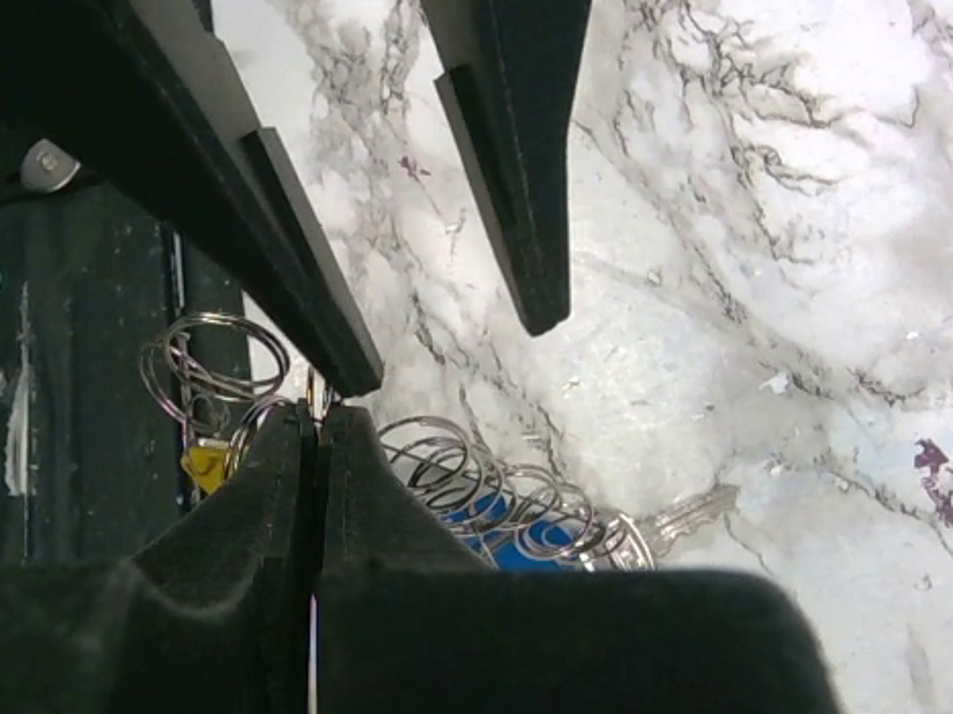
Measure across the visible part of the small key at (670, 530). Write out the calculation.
Actual size ≈ 3.6 cm
Edge pixels: (613, 549), (726, 513)
Size in the image = √((726 − 613)² + (549 − 513)²) = 119 px
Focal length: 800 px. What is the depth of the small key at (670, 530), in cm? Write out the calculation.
Distance from the camera = focal length × actual size / size in the image = 800 × 3.6 / 119 = 24.2 cm
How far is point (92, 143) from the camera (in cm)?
8.7
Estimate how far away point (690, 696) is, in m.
0.03
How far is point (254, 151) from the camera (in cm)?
11.2
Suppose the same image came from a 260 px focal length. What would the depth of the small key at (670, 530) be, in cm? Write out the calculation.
Distance from the camera = focal length × actual size / size in the image = 260 × 3.6 / 119 = 7.9 cm
